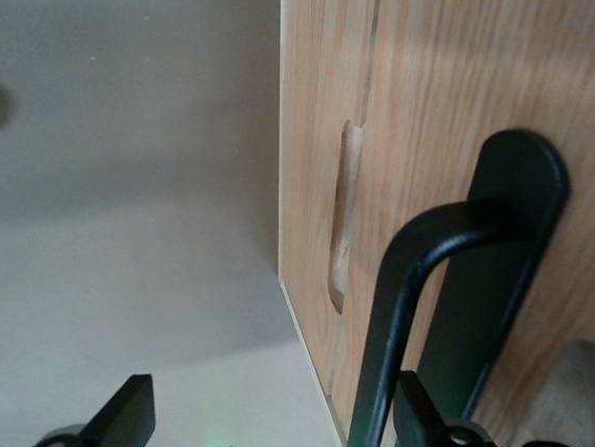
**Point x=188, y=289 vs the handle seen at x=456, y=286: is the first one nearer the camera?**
no

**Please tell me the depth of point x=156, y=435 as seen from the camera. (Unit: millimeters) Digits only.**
542

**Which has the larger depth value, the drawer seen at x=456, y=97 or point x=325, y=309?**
point x=325, y=309

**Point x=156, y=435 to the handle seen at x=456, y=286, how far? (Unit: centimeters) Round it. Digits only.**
54

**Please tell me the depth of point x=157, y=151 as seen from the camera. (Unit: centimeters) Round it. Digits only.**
34

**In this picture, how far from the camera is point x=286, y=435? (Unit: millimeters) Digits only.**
627

